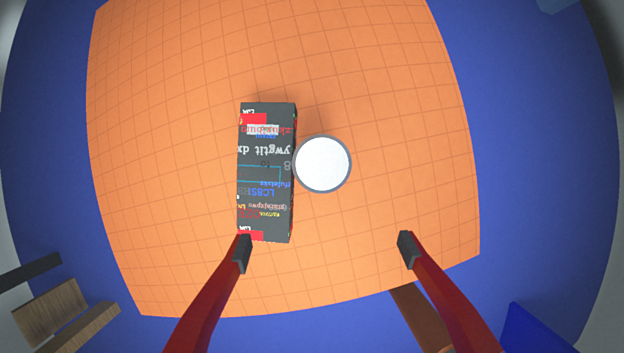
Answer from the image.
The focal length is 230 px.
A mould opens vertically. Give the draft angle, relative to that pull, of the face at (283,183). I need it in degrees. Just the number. 90
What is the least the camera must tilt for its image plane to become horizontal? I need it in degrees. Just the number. 5
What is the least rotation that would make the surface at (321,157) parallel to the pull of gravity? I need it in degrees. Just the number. 90
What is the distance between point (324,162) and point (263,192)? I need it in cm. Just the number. 10.5
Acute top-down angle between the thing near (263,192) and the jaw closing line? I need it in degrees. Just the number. 87
